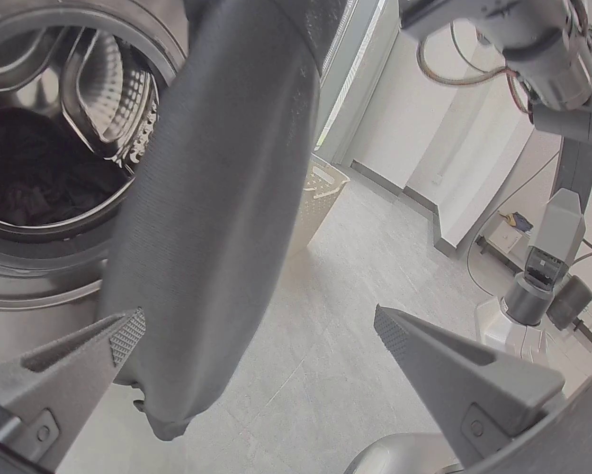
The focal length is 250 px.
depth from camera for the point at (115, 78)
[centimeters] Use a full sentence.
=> The range from the camera to the point at (115, 78) is 37.1 centimeters.
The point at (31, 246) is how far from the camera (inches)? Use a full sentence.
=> Along the camera's viewing axis, the point at (31, 246) is 8.5 inches out.
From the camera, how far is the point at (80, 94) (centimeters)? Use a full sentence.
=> The camera sees the point at (80, 94) at a depth of 31.0 centimeters.
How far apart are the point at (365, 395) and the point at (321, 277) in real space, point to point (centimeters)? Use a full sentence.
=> A straight line from the point at (365, 395) to the point at (321, 277) would be 45.4 centimeters long.
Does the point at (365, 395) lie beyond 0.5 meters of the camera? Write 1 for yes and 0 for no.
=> 1
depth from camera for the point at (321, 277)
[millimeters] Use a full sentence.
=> From the lens, the point at (321, 277) is about 994 millimeters away.
